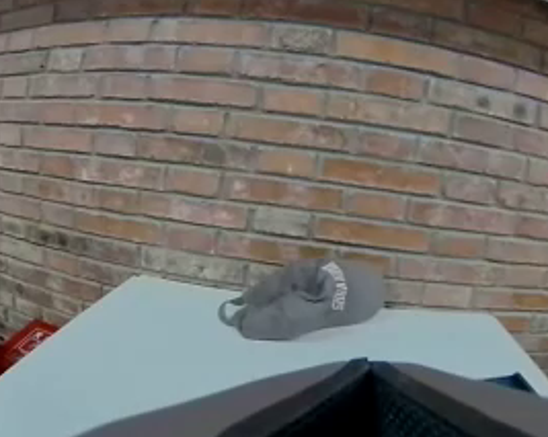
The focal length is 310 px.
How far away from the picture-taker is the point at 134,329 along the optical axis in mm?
510

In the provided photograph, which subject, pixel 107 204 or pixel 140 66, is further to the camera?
pixel 107 204

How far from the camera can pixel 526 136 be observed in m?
0.464

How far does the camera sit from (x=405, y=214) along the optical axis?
55.6cm

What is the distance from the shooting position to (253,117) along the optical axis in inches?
22.70

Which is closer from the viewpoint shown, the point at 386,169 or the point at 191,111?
the point at 386,169

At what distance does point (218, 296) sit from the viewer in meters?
0.640

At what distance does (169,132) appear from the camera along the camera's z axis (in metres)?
0.621

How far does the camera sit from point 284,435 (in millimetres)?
68

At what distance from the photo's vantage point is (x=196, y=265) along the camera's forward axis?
67.2 centimetres

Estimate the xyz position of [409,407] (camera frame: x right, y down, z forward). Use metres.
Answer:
(0.036, 0.056, 0.076)

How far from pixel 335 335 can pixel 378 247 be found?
19.1 centimetres

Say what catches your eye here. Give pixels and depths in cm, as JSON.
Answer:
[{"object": "brick wall", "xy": [323, 136], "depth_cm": 55.6}, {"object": "table", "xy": [97, 374], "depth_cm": 40.0}, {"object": "cap", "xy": [302, 298], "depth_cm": 48.1}]

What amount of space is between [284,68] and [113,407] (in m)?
0.580

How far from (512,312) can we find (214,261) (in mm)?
674

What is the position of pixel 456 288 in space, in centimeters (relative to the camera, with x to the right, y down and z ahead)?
(37.6, 15.4, 56.6)

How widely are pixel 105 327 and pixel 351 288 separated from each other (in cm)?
41.9

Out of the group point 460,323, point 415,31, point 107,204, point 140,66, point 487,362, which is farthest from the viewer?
point 107,204
